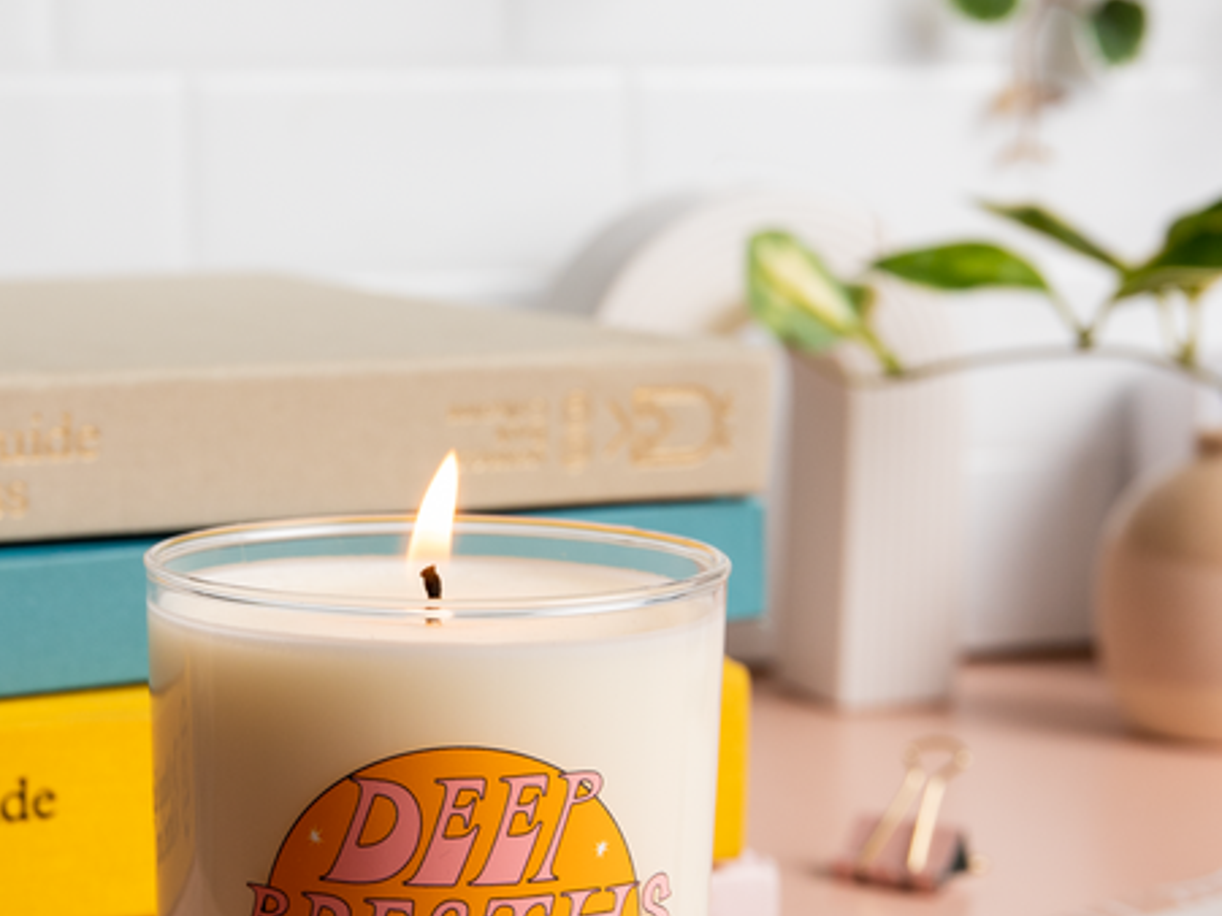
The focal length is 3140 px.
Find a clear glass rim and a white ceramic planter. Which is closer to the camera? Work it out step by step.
Clear glass rim: at (410, 605), depth ≈ 39.6 cm
White ceramic planter: at (871, 540), depth ≈ 76.1 cm
Comparison: 39.6 < 76.1
Closer: clear glass rim
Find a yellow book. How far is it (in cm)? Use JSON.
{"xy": [732, 762], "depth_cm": 52.7}
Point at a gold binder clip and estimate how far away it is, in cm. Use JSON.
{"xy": [922, 836], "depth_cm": 60.3}
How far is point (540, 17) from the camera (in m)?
0.771
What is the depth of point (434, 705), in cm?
39.8
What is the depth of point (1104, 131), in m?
0.841
